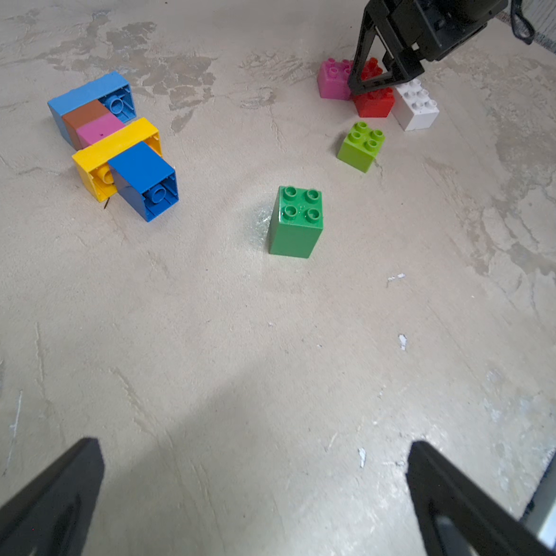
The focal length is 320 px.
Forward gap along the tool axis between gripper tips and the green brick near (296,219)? About 146 mm
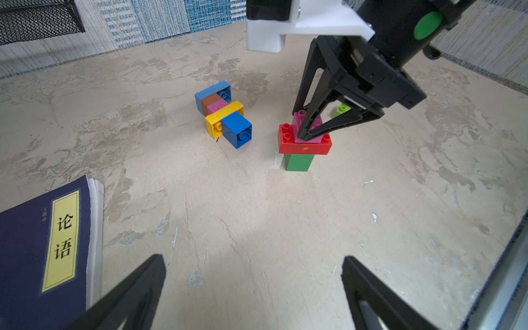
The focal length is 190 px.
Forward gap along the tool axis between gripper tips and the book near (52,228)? About 84 mm
